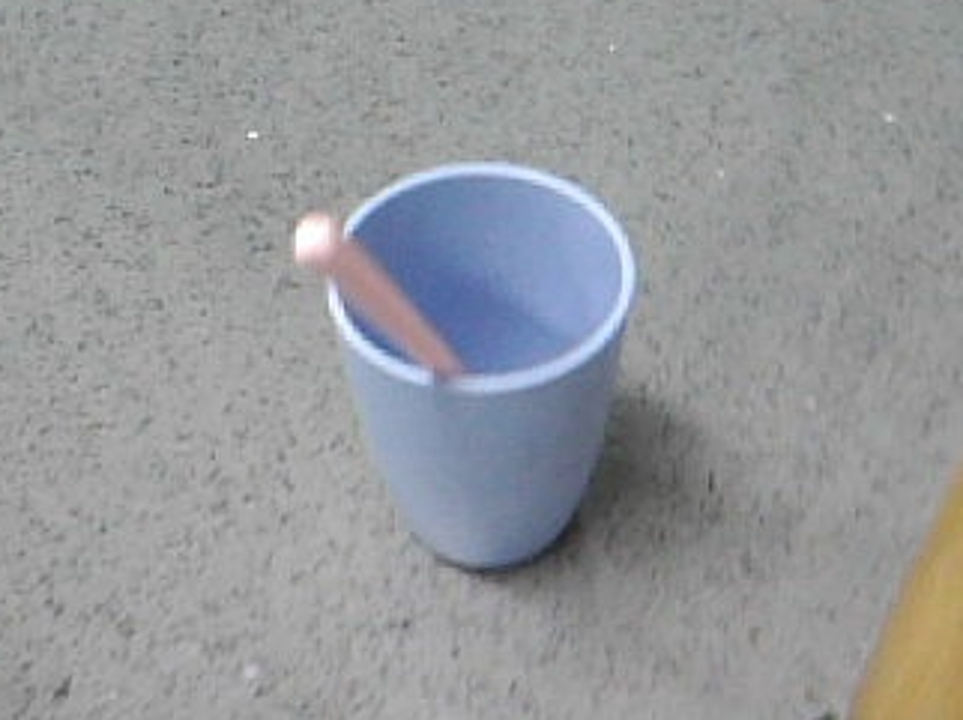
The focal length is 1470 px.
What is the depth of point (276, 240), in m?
0.53
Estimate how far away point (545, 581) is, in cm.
44.6
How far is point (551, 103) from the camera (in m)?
0.57
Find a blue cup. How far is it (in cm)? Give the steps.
Position in the image: (509, 255)
Endpoints: (428, 542), (509, 166)
Apparent size = sqrt((509 - 428)^2 + (542 - 166)^2) = 385 px
Actual size ≈ 11.1 cm
Depth = focal length * actual size / apparent size = 1470 * 11.1 / 385 = 42.4 cm
